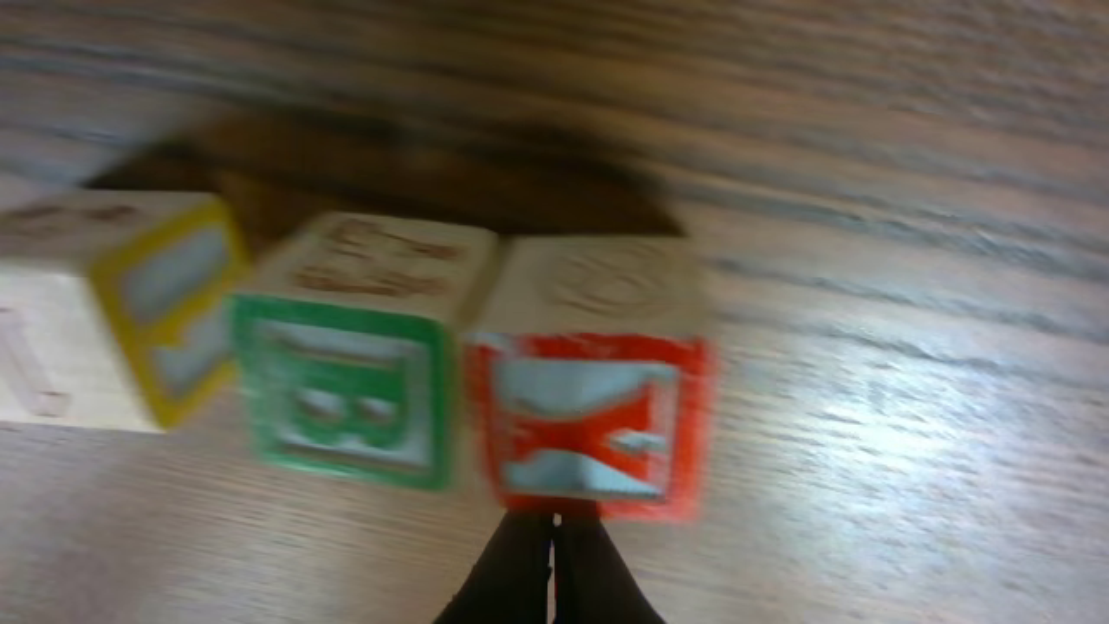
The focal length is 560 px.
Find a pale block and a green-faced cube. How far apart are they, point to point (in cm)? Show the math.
Pale block: at (122, 259), depth ≈ 7.5 cm
Green-faced cube: at (356, 302), depth ≈ 6.9 cm
Difference across the image ≈ 3.4 cm
Depth difference = 7.5 - 6.9 = 0.6 cm
Distance = sqrt(difference across the image^2 + depth difference^2) = sqrt(3.4^2 + 0.6^2) = 3.5 cm
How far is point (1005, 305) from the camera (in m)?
0.090
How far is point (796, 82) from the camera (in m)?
0.079
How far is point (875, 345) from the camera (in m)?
0.096
